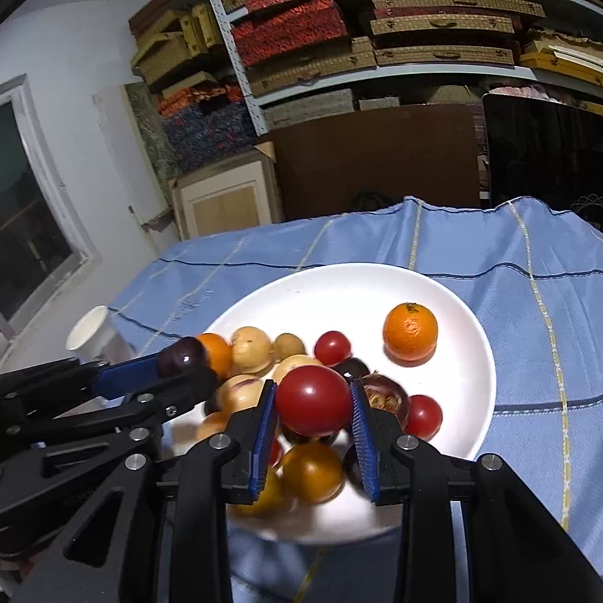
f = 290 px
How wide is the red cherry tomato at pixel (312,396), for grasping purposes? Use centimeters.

Somewhere near 2.9 centimeters.

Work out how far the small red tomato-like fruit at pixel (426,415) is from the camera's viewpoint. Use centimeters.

Roughly 15.9 centimeters.

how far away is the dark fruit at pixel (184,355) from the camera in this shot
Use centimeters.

The dark fruit at pixel (184,355) sits about 14.0 centimeters away.

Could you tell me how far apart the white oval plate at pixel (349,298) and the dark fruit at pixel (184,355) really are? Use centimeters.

The distance is about 18.4 centimeters.

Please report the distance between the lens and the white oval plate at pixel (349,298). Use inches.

Maybe 11.3 inches.

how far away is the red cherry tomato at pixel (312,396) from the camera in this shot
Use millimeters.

It's roughly 100 millimeters from the lens.

